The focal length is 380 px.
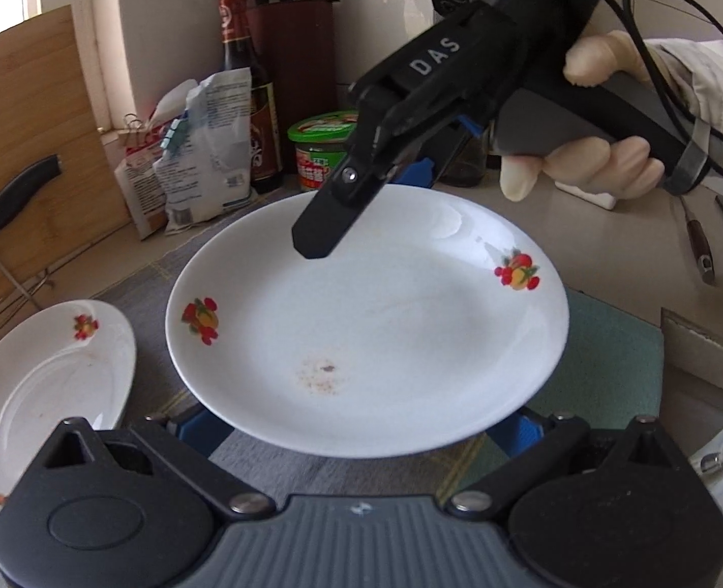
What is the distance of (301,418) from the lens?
0.440ft

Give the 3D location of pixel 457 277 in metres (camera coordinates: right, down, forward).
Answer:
(0.050, -0.009, 0.194)

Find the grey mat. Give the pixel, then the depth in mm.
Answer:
(151,285), 301 mm

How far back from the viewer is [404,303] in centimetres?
18.7

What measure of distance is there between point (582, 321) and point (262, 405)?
234 mm

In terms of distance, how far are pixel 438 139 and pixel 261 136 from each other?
254mm

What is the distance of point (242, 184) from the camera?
0.376 meters

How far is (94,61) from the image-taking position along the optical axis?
34.6 centimetres

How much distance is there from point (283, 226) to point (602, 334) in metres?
0.233

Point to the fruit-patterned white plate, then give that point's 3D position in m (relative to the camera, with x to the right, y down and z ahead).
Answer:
(365, 326), at (0.002, 0.015, 0.178)

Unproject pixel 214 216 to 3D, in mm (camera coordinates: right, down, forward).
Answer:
(-158, -83, 383)

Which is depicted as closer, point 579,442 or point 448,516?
point 448,516

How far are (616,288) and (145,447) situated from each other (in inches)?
13.72

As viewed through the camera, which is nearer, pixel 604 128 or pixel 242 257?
pixel 604 128

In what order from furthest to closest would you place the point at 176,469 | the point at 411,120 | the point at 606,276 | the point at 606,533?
the point at 606,276 > the point at 411,120 > the point at 176,469 > the point at 606,533

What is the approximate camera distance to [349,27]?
40.7cm

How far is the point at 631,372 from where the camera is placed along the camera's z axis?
20.9cm

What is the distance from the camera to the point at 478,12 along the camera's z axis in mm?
102

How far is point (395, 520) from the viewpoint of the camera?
0.055m
